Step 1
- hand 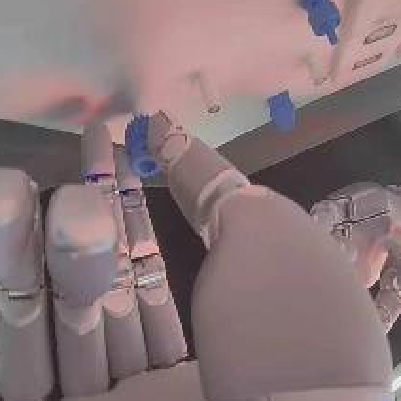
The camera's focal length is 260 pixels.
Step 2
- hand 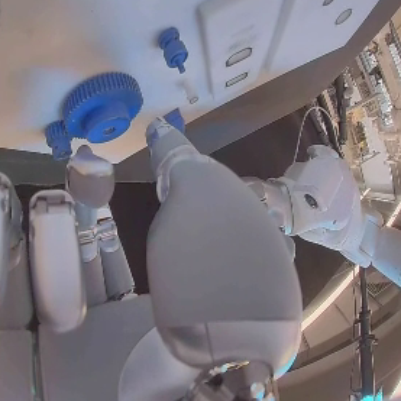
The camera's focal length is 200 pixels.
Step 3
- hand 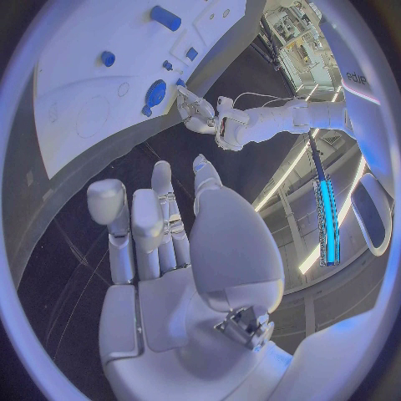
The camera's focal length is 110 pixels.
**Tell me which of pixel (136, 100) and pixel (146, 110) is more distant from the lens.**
pixel (146, 110)

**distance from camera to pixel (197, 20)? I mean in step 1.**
9.7 centimeters

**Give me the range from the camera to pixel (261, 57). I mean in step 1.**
14.2 centimeters

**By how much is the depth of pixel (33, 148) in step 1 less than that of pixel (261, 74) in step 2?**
6.2 centimeters

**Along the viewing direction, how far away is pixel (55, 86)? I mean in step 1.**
9.7 centimeters

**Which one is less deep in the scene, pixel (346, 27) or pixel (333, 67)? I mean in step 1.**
pixel (346, 27)

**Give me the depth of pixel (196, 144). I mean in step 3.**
100.4 centimeters

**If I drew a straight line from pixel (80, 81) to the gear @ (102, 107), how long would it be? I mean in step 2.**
2.0 centimeters

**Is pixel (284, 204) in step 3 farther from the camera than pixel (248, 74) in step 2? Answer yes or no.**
yes

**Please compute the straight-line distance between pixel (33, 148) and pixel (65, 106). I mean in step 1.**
6.1 centimeters

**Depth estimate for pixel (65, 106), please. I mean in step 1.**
11.3 centimeters

